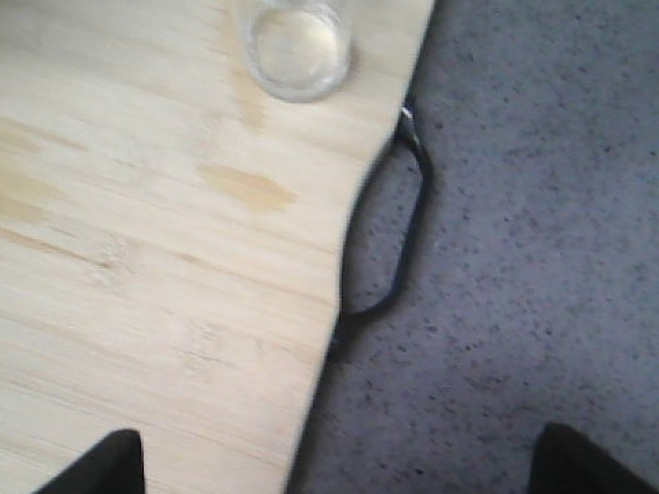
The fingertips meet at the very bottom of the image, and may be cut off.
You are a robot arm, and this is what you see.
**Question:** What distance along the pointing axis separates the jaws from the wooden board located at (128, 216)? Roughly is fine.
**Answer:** About 14 centimeters along the axis.

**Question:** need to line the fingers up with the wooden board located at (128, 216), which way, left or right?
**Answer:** Pretty sure it's left.

